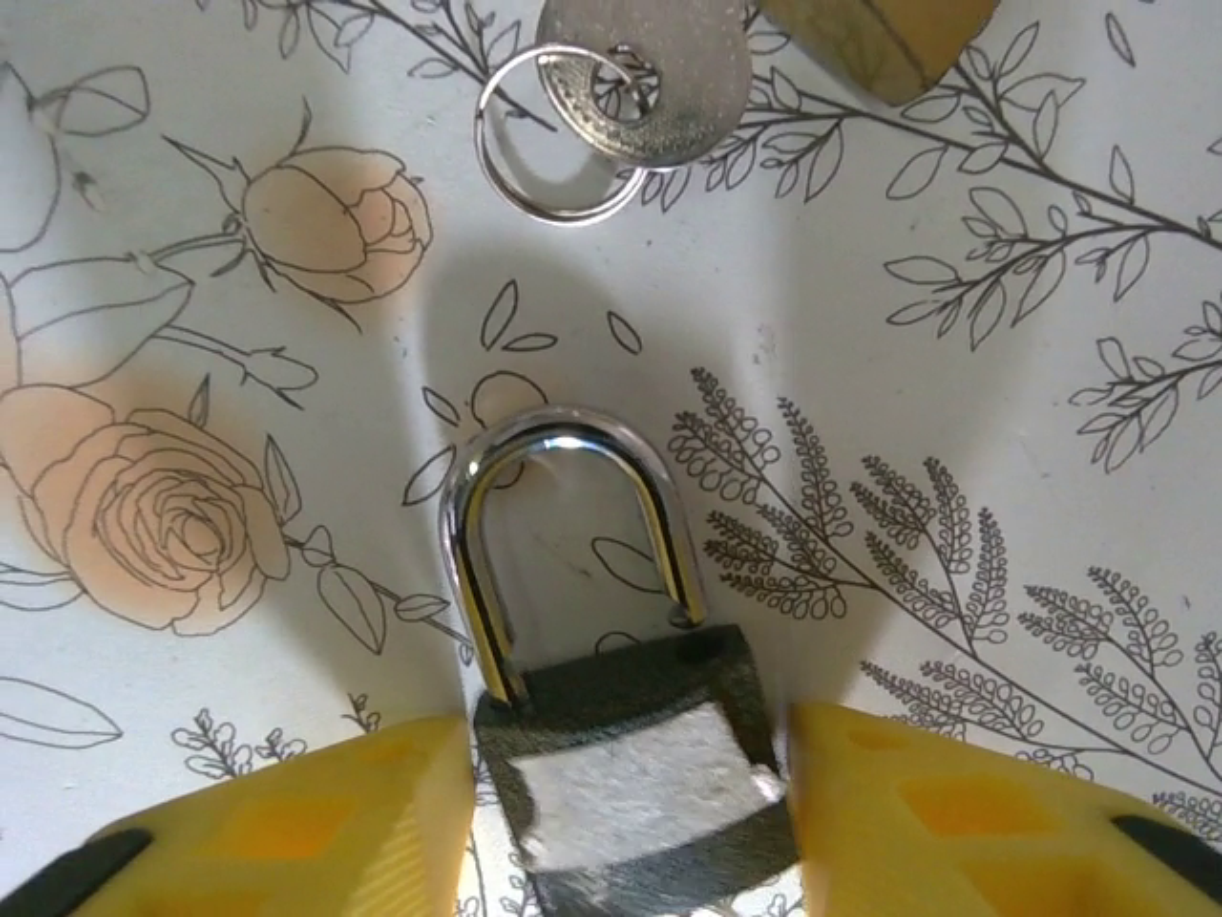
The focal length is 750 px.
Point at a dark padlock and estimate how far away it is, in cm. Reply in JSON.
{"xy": [631, 755], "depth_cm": 8.1}
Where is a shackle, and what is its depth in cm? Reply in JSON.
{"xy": [554, 428], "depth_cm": 8.2}
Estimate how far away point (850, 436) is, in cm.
8.4
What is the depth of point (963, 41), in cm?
6.4
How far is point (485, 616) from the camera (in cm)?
8.6
